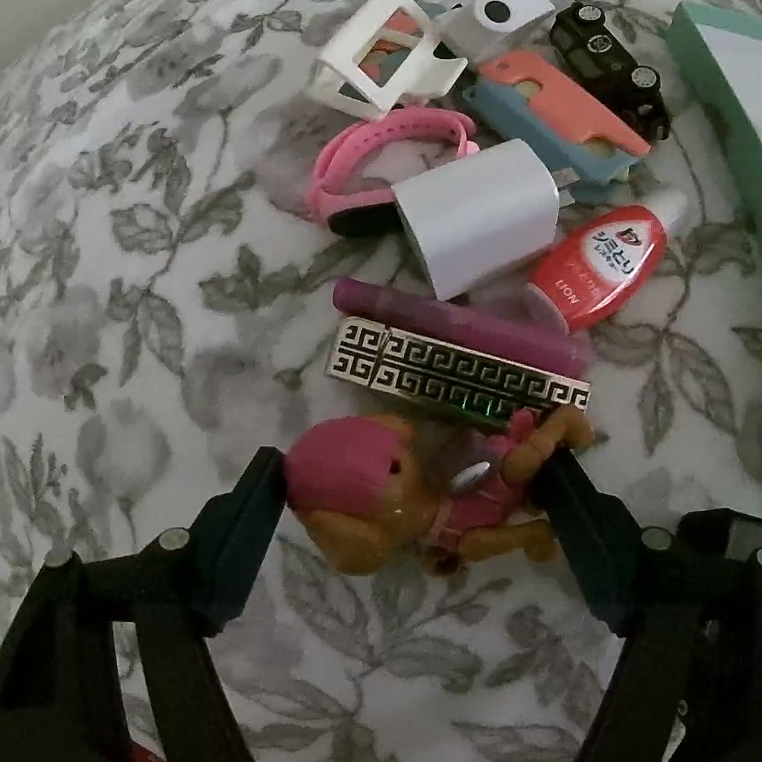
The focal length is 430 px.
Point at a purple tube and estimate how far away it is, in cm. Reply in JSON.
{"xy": [453, 321], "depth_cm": 12.6}
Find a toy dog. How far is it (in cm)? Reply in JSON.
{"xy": [419, 491], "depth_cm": 10.5}
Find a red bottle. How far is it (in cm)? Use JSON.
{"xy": [608, 261], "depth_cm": 12.1}
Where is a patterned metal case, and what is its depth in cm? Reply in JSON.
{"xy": [453, 368], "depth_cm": 12.5}
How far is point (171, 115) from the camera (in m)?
0.194
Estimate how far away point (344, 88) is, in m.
0.148
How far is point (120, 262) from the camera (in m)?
0.175
